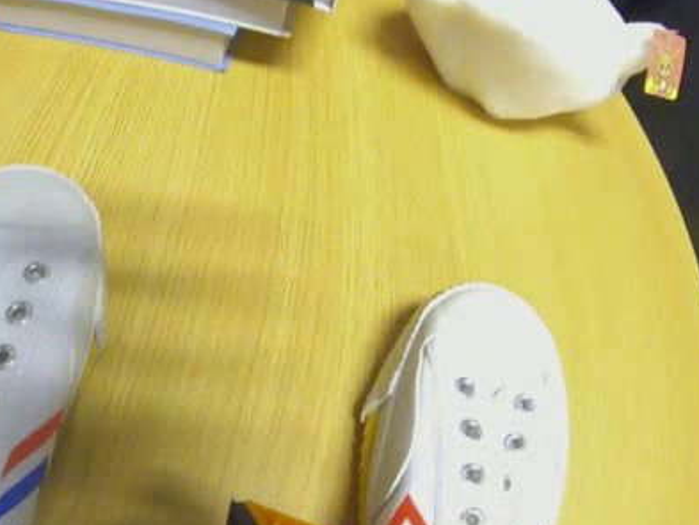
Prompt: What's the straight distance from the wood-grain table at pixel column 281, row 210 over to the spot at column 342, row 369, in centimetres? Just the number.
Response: 9.5

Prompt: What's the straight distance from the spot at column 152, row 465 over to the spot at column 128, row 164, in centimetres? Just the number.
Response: 17.0

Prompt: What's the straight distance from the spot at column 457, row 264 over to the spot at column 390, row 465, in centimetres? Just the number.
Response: 14.1

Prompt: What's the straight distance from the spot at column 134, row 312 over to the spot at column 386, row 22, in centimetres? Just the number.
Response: 35.6

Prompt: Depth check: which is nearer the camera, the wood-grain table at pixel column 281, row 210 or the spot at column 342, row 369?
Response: spot at column 342, row 369

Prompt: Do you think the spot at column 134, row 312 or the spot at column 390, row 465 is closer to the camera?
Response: spot at column 390, row 465

